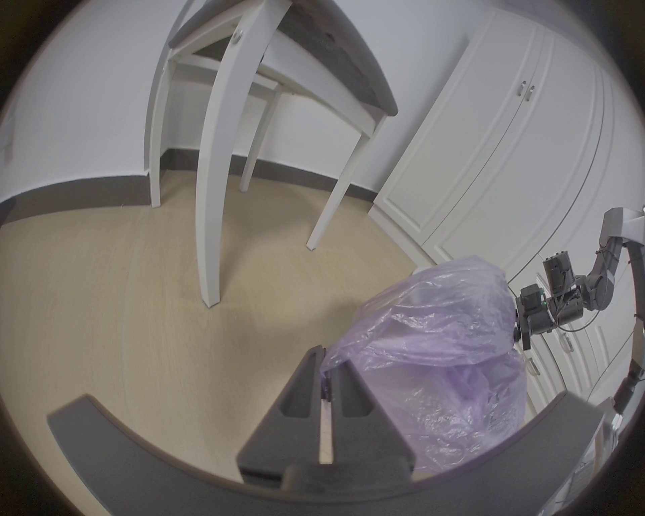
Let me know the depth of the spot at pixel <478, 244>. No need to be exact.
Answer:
58 cm.
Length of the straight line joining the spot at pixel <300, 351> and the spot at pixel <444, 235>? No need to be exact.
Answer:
79 cm.
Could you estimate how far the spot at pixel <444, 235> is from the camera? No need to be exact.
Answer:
70 cm.
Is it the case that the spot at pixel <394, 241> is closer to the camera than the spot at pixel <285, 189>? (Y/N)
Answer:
N.
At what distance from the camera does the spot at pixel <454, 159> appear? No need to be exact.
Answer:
62 cm.
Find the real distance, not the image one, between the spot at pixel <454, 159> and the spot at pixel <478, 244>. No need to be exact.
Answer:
41 cm.
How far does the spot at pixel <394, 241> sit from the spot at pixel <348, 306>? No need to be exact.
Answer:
64 cm.
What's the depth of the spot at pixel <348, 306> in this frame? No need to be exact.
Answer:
44 cm.
